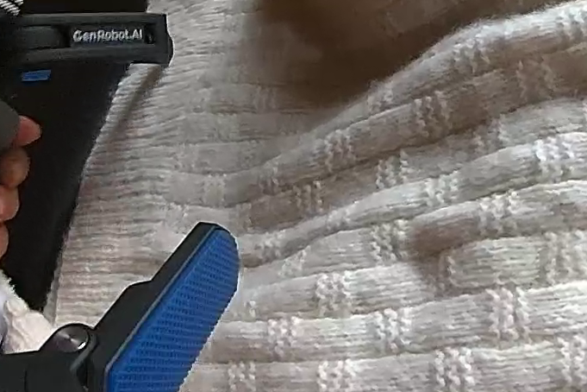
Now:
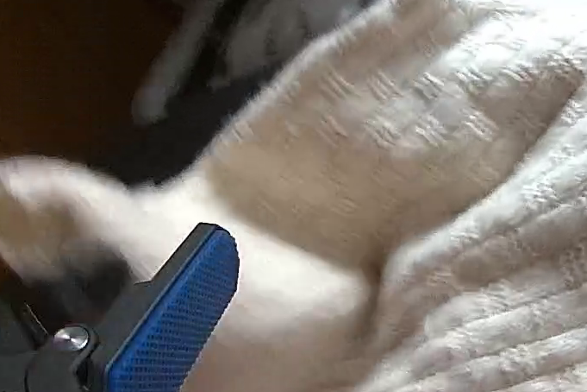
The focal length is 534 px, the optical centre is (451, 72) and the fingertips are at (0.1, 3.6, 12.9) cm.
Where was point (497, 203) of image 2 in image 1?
out of view
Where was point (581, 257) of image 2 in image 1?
out of view
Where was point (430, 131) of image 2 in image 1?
out of view
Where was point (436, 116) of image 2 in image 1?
out of view
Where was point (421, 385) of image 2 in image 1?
[487, 204]
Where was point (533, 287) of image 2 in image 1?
out of view
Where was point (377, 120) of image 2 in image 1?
out of view
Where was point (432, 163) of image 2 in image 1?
out of view
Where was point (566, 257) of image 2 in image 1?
out of view
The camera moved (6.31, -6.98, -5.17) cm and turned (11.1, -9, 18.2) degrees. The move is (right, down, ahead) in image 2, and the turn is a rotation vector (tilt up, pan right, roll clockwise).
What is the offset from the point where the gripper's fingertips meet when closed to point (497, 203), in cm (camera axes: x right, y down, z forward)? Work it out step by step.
In image 1: out of view, so can't triangulate
Depth ≈ 22.7 cm
Right of the camera = (x − centre x) × depth / focal length = (497 − 451) × 22.7 / 534 = 2.0 cm
Down from the camera = (y − centre y) × depth / focal length = (203 − 72) × 22.7 / 534 = 5.6 cm
From the fingertips = (right, down, depth) − fingertips = (2.0, 5.6, 22.7) − (0.1, 3.6, 12.9) = (1.9, 2.0, 9.8) cm
Between the fingers? no
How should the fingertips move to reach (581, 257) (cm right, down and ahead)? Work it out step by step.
In image 1: out of view, so can't triangulate
Depth ≈ 20.5 cm
Right of the camera ≈ 5.3 cm
Down from the camera ≈ 7.6 cm
From the fingertips = (right, down, depth) − fingertips = (5.3, 7.6, 20.5) − (0.1, 3.6, 12.9) = (5.2, 4.0, 7.6) cm
Between the fingers? no
